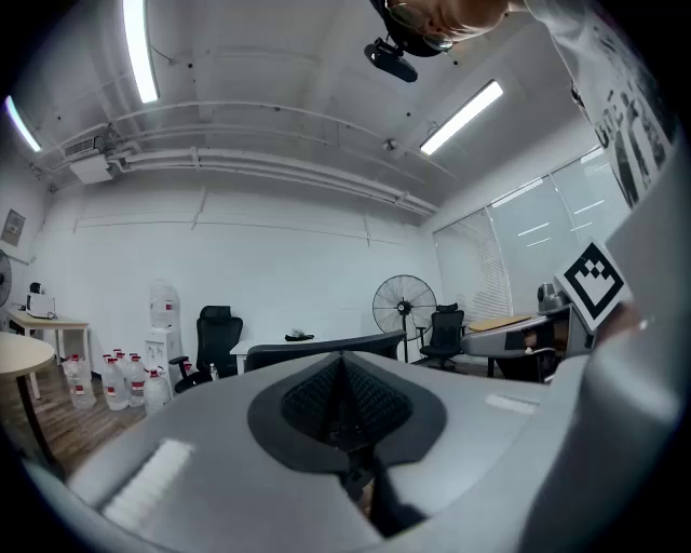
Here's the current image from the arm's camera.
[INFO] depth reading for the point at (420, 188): 3.24 m
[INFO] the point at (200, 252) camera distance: 1.54 m
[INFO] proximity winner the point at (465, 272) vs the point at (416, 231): the point at (465, 272)
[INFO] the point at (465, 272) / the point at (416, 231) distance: 1.33 m
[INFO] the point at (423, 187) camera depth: 3.16 m
